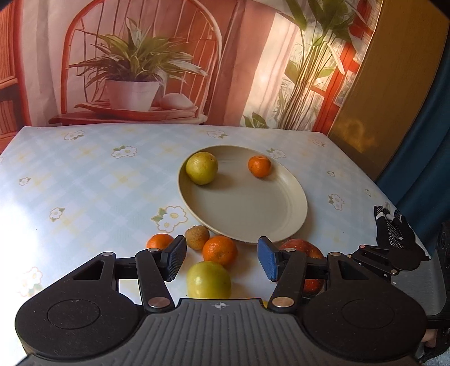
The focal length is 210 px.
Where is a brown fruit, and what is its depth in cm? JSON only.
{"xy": [197, 237], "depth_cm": 22.6}
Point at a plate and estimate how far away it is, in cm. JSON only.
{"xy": [253, 205], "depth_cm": 30.8}
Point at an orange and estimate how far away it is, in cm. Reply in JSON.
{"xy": [220, 250], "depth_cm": 21.1}
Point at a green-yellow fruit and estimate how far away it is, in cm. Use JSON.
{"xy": [209, 280], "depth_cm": 17.2}
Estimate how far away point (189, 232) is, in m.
0.230
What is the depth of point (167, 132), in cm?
41.1
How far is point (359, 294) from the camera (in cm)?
5.5
